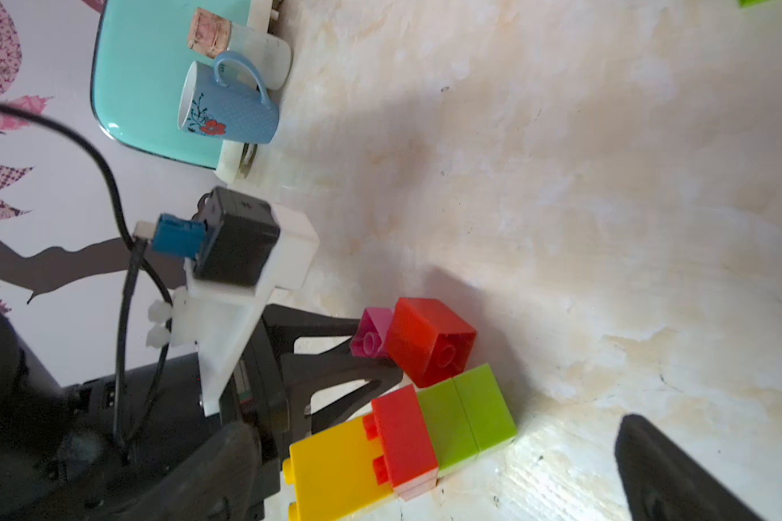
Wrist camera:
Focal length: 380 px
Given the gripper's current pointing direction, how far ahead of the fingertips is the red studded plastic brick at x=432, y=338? That'd be 9.4 centimeters.
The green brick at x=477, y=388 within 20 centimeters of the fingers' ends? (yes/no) Yes
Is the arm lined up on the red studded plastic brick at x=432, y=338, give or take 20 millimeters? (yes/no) No
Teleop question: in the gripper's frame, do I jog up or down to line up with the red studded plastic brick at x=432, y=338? It's down in the gripper's frame.
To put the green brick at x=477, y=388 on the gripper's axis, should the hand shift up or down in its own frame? Go down.
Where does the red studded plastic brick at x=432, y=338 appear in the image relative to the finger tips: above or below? The red studded plastic brick at x=432, y=338 appears above the finger tips in the image.
